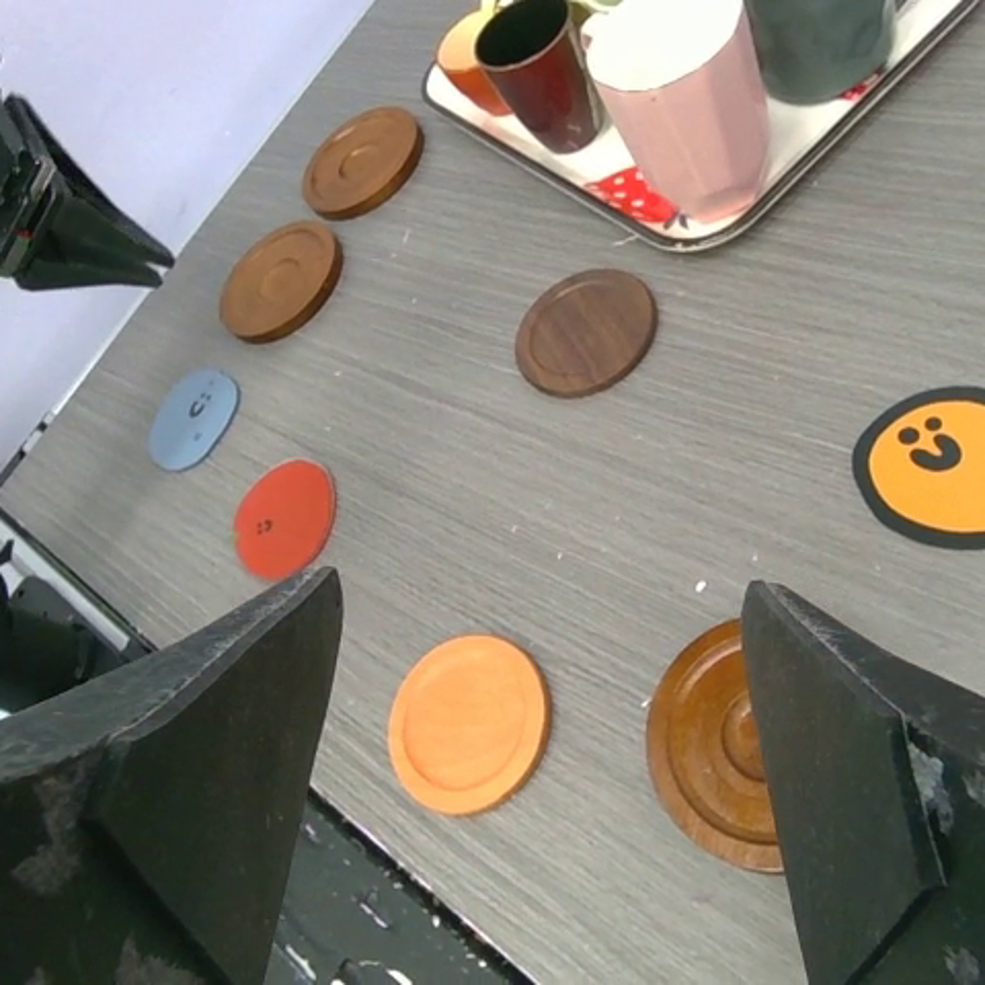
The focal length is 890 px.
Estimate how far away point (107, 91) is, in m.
0.764
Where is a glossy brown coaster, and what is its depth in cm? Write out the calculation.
Position in the image: (706, 754)
Opposite edges: (686, 649), (723, 859)
Size in pixels = √((723 − 686)² + (859 − 649)²) = 213 px
Real size ≈ 9.1 cm
Distance = focal length × real size / size in pixels = 890 × 9.1 / 213 = 38.0 cm
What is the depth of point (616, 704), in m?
0.423
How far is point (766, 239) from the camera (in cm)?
51.0
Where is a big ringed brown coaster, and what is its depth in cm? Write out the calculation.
Position in the image: (282, 278)
Opposite edges: (231, 332), (332, 232)
Size in pixels = √((332 − 231)² + (332 − 232)²) = 142 px
Real size ≈ 10.8 cm
Distance = focal length × real size / size in pixels = 890 × 10.8 / 142 = 67.7 cm
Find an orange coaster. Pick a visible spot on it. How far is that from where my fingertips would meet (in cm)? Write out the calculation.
Where the fingertips would meet: pixel (533, 597), depth ≈ 14.9 cm
Orange coaster: pixel (470, 717), depth ≈ 44.5 cm
Ahead = object depth − fingertip depth = 44.5 − 14.9 = 29.6 cm
Right of the fingertips ≈ -3.7 cm
Down from the fingertips ≈ 9.4 cm
Straight-line distance = √(ahead² + right² + down²) = √(29.6² + (-3.7)² + 9.4²) = 31.3 cm
